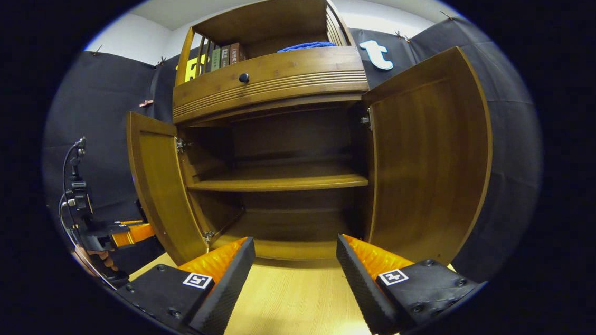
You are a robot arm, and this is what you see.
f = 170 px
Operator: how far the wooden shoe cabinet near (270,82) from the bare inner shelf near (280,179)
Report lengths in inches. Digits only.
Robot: 11.4
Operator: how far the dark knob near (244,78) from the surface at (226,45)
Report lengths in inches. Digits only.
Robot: 23.1
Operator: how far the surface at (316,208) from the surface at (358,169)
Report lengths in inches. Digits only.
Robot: 14.4
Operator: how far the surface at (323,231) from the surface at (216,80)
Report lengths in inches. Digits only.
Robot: 27.6
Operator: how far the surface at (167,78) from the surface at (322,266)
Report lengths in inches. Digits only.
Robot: 53.9
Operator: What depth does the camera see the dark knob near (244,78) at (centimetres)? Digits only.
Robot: 31.7
